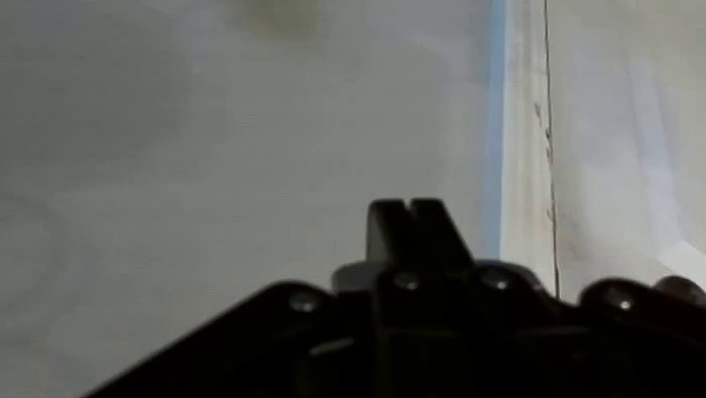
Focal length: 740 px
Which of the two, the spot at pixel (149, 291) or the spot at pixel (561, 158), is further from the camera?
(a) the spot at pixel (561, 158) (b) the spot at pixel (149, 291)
a

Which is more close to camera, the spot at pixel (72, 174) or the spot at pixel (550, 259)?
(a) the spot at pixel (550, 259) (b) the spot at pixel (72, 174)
b

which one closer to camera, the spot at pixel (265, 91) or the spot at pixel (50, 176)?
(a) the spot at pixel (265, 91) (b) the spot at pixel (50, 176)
b

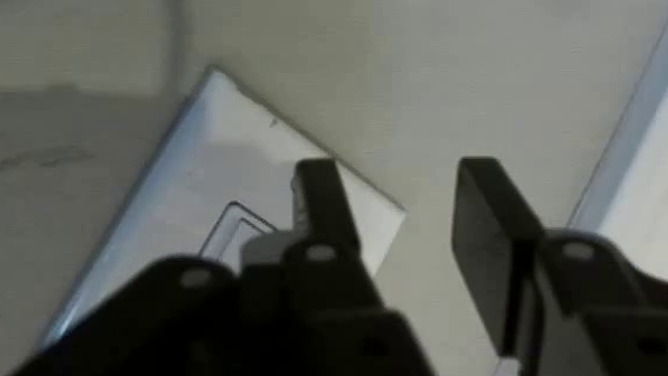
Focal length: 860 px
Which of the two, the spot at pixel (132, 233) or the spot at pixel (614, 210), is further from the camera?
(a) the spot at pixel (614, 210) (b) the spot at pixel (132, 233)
a

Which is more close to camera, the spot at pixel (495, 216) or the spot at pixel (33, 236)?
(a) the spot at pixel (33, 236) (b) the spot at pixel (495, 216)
b

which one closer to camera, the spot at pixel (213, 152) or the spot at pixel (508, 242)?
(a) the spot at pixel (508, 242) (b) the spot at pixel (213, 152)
a

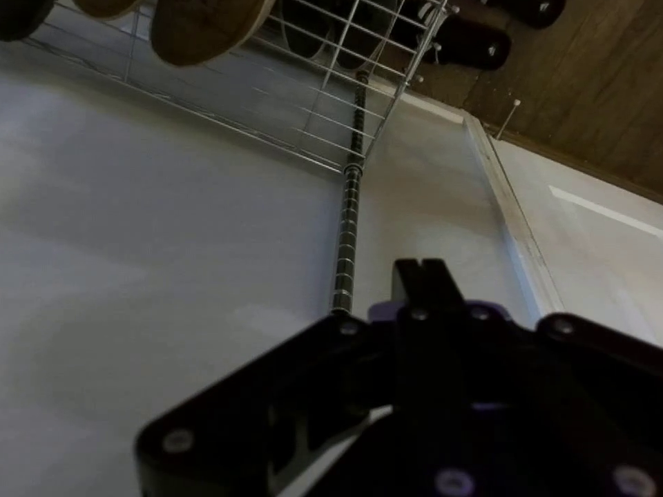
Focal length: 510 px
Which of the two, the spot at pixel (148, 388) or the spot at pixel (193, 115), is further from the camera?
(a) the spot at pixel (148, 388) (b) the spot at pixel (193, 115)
b

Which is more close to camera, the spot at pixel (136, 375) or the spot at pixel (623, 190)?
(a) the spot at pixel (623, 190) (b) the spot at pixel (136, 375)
b

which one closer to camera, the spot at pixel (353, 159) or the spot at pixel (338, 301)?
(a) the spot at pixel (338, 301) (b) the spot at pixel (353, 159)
a

